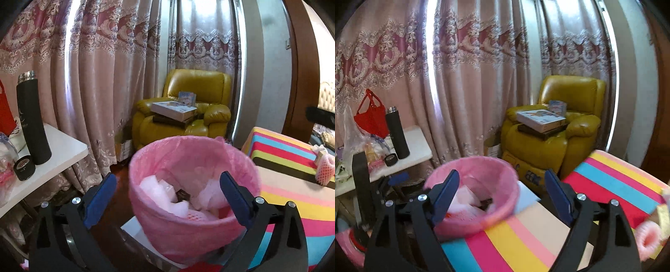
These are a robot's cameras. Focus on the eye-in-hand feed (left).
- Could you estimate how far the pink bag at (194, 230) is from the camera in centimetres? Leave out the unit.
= 11.5
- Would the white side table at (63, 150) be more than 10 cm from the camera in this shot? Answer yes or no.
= Yes
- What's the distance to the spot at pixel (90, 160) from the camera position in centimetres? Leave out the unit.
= 80.2
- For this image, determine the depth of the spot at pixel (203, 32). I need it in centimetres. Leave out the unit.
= 133.0
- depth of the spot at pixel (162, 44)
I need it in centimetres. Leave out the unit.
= 142.1
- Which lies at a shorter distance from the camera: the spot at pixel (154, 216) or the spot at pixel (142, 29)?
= spot at pixel (154, 216)
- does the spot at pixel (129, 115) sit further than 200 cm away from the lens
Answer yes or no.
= No
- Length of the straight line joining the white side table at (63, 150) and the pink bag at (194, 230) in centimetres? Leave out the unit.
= 34.9
